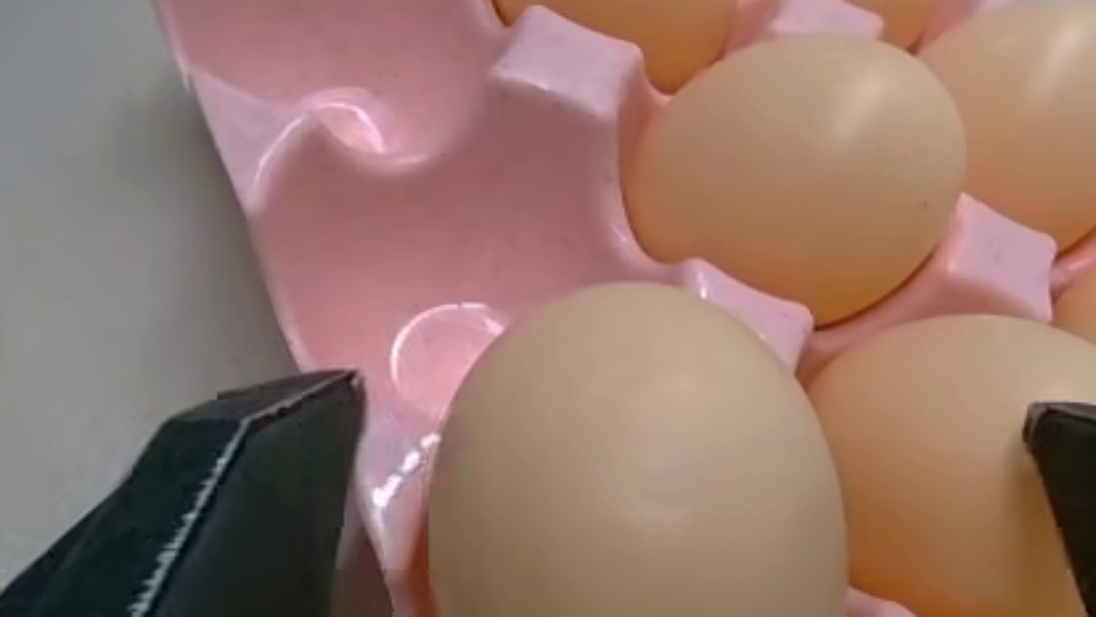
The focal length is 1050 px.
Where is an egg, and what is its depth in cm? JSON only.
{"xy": [641, 544], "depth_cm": 8.8}
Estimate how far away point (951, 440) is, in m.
0.114
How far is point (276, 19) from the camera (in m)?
0.155
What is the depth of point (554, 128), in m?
0.137
